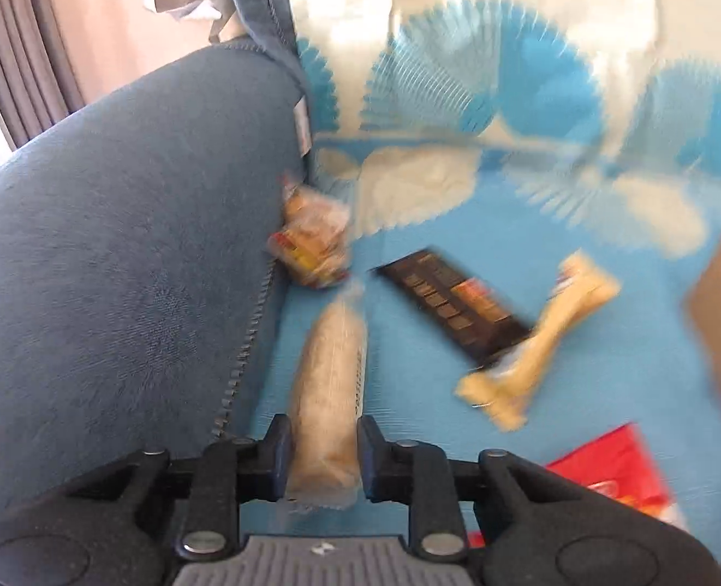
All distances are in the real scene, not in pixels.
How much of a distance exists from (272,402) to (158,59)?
63.7cm

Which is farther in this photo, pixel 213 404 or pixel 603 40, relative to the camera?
pixel 603 40

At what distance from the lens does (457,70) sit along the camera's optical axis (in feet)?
1.20

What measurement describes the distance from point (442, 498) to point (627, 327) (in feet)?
0.86

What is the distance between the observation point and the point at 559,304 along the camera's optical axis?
229mm

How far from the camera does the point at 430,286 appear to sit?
27.8 centimetres

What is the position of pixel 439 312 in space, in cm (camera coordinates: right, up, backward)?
(5.2, -1.2, -26.3)

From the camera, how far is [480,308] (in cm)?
25.9

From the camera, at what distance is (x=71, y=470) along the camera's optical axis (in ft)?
0.28

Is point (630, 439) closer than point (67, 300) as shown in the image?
No

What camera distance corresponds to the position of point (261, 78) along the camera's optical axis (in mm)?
306

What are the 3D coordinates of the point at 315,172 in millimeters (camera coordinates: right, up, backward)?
(-46, 130, -421)

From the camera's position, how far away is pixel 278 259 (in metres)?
0.28

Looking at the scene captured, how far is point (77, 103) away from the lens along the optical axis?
1.858ft

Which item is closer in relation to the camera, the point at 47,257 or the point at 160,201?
the point at 47,257

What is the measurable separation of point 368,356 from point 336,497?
128mm

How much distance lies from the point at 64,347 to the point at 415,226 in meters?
0.31
